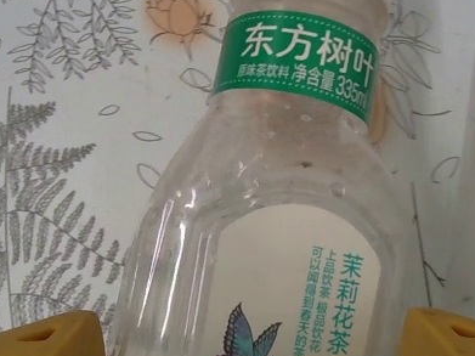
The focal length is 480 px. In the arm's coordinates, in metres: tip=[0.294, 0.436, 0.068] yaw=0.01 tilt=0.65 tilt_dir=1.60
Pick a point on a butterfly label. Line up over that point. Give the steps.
Butterfly label: at (271, 235)
Spot straight below the gripper: (252, 333)
Offset right in the image ≈ 0.004 m
Offset up in the image ≈ 0.019 m
Image right, in the arm's axes = (cos(yaw), sin(yaw)) = (cos(0.01), sin(0.01)) = (1.000, 0.010)
Image up, in the arm's axes = (-sin(yaw), cos(yaw)) = (-0.010, 1.000)
Move = offset right × image right + offset up × image up = 0.004 × (1.000, 0.010) + 0.019 × (-0.010, 1.000) = (0.004, 0.019) m
Target = tip + move = (0.294, 0.436) + (0.004, 0.019) = (0.298, 0.455) m
Length of the move = √(0.004² + 0.019²) = 0.019 m
Lined up already (within 0.02 m)? 0.019 < 0.02, so yes
